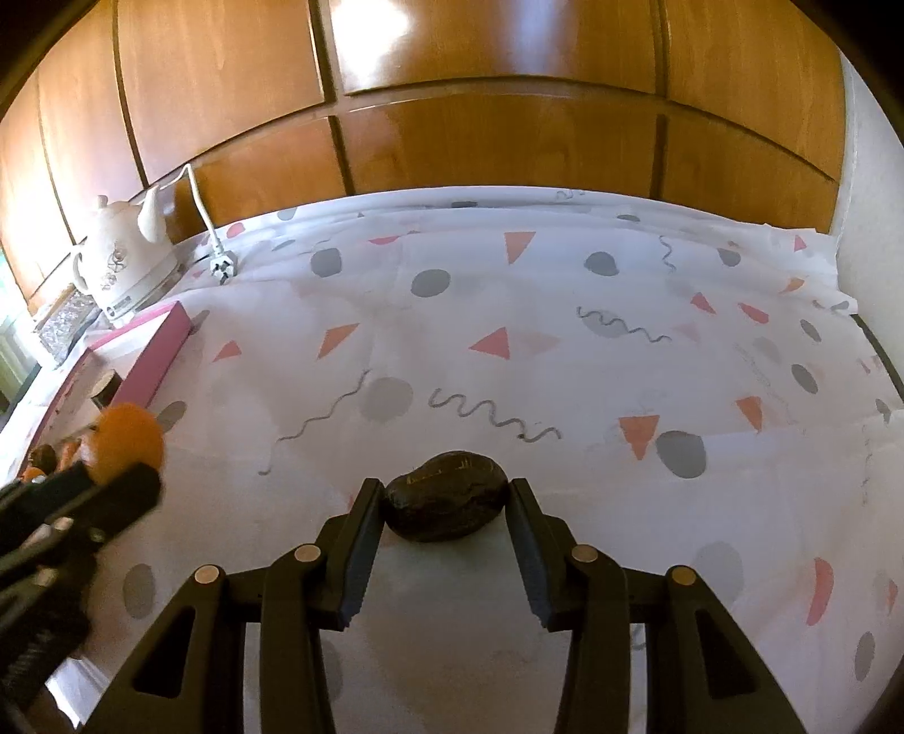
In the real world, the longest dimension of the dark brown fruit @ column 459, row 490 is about 42 millimetres.
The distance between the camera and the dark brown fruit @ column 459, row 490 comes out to 107 millimetres.
